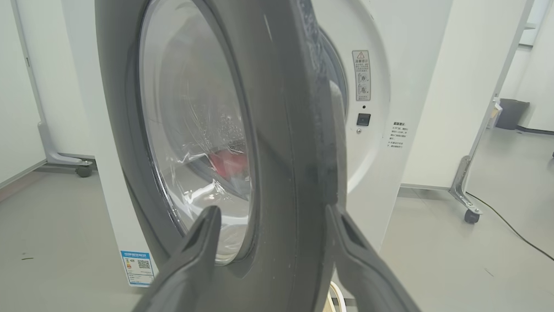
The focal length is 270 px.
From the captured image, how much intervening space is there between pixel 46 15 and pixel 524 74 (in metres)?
4.001

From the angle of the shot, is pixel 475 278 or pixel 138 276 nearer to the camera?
pixel 138 276

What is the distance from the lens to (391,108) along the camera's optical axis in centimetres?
46.2

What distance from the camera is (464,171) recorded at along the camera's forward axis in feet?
3.835

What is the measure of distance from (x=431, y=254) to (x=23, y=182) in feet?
5.222

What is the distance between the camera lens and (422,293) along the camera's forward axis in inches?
27.30

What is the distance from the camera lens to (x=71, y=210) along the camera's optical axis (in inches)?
35.72

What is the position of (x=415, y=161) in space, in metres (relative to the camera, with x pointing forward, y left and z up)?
(1.163, -0.590, -0.024)

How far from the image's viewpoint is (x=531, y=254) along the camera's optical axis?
90.4 centimetres

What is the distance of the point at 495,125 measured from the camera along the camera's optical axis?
9.581 feet

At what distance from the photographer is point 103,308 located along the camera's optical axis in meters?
0.561

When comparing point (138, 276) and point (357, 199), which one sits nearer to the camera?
point (357, 199)

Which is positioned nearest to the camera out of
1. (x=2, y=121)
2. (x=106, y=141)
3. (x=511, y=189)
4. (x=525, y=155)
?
(x=106, y=141)

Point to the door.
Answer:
(274, 110)

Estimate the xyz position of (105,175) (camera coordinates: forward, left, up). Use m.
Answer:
(0.510, 0.336, -0.037)

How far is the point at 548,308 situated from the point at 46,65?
1811 millimetres

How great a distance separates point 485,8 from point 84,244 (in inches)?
59.59

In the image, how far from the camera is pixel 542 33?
9.008ft
